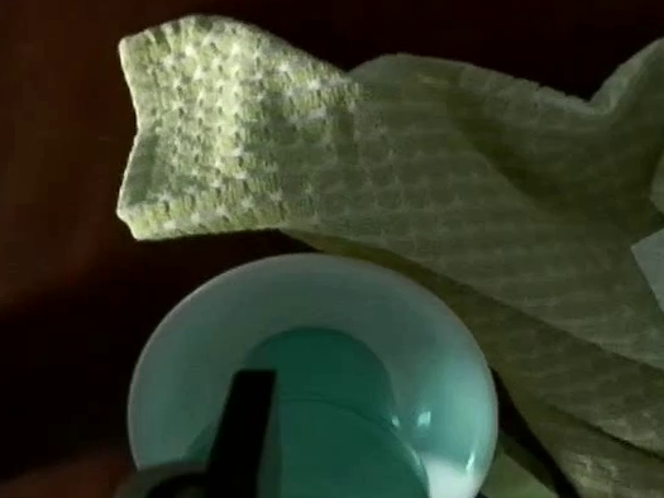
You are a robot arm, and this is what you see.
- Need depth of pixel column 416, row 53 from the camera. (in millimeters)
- 372 mm
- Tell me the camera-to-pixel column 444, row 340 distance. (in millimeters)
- 331 mm
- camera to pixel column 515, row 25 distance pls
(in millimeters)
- 368 mm
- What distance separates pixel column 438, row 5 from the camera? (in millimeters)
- 367 mm
